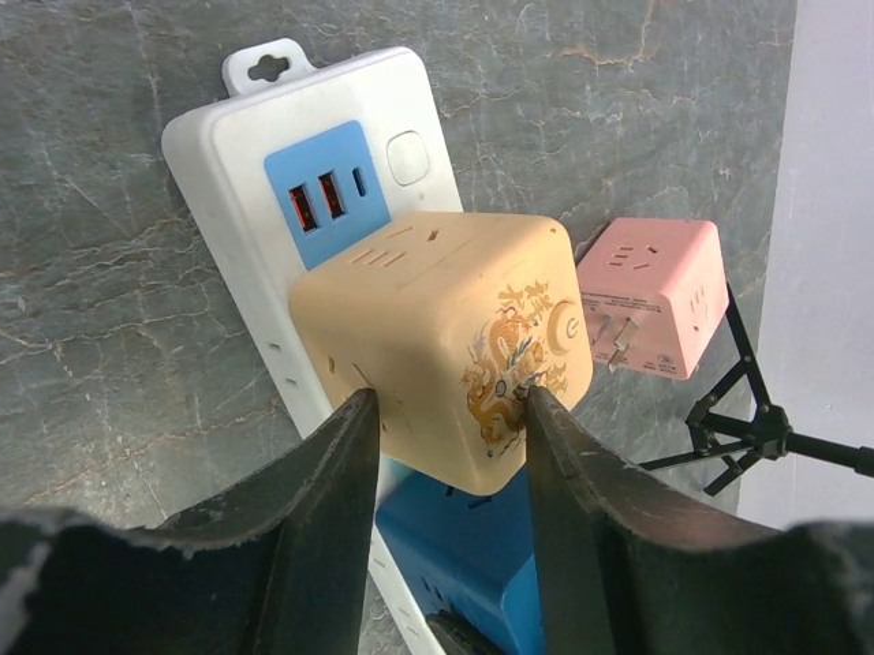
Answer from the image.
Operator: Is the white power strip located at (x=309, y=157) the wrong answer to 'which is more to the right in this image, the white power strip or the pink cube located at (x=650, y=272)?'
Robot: Yes
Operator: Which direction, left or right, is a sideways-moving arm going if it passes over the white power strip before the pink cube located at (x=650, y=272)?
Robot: Right
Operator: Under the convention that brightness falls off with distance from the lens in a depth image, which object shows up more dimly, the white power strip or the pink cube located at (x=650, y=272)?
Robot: The pink cube
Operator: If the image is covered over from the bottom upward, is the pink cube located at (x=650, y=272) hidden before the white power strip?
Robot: Yes
